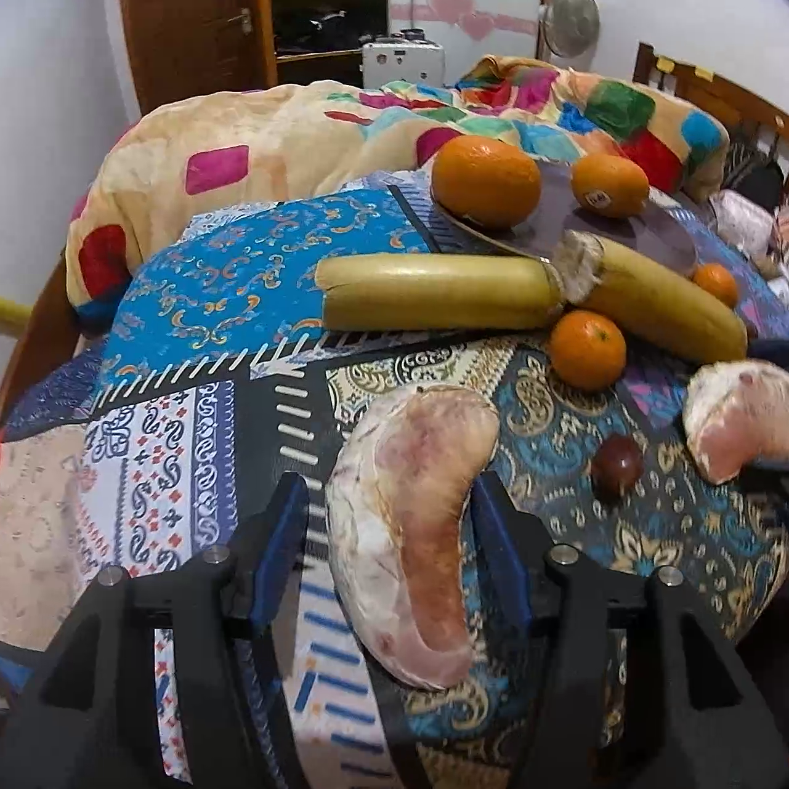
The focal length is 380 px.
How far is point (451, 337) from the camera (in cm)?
16.8
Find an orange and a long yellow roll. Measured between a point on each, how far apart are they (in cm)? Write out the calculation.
Orange: at (487, 181), depth ≈ 17.7 cm
Long yellow roll: at (371, 292), depth ≈ 15.1 cm
Difference across the image ≈ 9.3 cm
Depth difference = 17.7 - 15.1 = 2.6 cm
Distance = √(difference across the image² + depth difference²) = √(9.3² + 2.6²) = 9.7 cm
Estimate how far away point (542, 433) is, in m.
0.13
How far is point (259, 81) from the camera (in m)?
1.68
